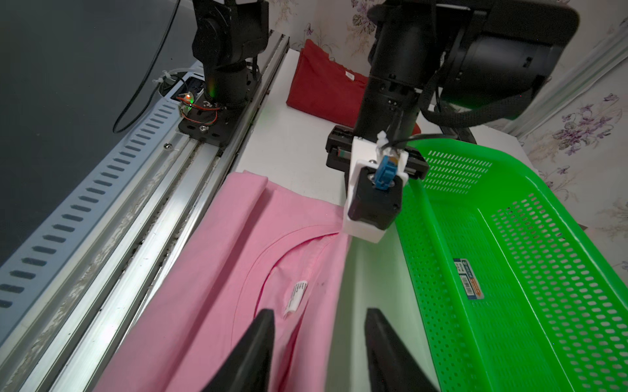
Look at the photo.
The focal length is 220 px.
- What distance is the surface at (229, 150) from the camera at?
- About 329 mm
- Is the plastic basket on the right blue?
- No, the basket is green.
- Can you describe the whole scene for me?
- A pink garment lies on a white table beside a metal rail, with a folded red cloth further back. Black robotic arms reach over the table, and a bright green plastic basket stands on the right. Floral wallpaper covers the wall behind, and two blurry dark gripper fingers show at the bottom edge.
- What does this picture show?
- It shows black robotic arms around a white table with a pink garment on it, next to a green plastic basket.
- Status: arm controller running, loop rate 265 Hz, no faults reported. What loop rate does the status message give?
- 265 Hz
